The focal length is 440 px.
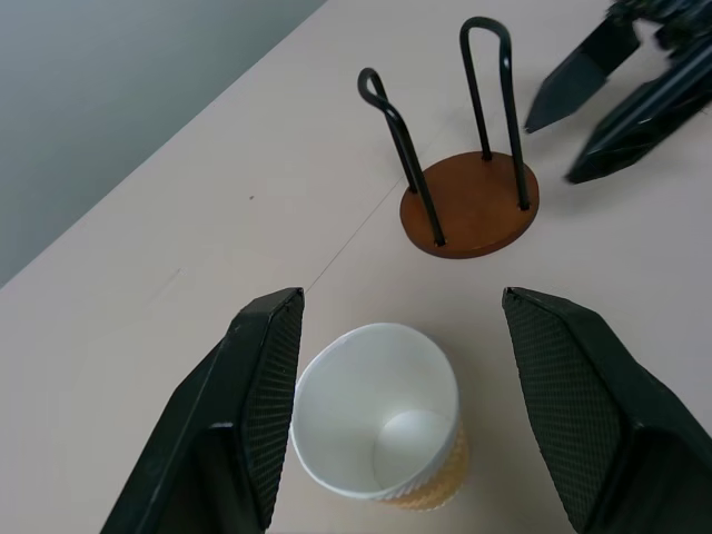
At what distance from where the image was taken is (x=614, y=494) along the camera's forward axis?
64 millimetres

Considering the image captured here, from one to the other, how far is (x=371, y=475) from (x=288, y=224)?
0.241m

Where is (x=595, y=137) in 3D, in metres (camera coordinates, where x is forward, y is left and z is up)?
(0.199, -0.110, 0.060)

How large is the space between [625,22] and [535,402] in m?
0.261

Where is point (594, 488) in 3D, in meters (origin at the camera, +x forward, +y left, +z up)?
(0.066, -0.037, -0.034)

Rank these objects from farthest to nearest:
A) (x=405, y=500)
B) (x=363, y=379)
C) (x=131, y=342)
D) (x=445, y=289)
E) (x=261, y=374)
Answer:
1. (x=131, y=342)
2. (x=445, y=289)
3. (x=363, y=379)
4. (x=405, y=500)
5. (x=261, y=374)

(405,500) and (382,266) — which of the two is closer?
(405,500)

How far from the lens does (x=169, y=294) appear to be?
408 mm

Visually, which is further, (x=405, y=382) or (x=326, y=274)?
(x=326, y=274)

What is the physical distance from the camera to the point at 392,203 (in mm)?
375

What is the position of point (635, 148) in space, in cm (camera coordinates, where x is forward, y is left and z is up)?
(18.9, -12.2, 5.2)

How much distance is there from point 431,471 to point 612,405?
0.088m

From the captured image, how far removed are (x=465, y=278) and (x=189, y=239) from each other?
0.938 ft

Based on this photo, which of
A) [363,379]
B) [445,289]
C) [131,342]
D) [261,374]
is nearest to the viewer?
[261,374]

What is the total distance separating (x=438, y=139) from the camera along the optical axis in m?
0.404

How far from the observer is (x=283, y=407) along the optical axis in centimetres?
7.9

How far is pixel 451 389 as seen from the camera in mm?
176

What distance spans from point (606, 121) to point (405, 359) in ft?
0.467

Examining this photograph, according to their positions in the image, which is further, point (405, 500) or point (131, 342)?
point (131, 342)

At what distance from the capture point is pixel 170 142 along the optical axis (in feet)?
1.998

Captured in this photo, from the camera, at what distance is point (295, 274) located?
1.191ft

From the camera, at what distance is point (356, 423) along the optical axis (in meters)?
0.226

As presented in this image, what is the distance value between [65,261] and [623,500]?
1.947ft
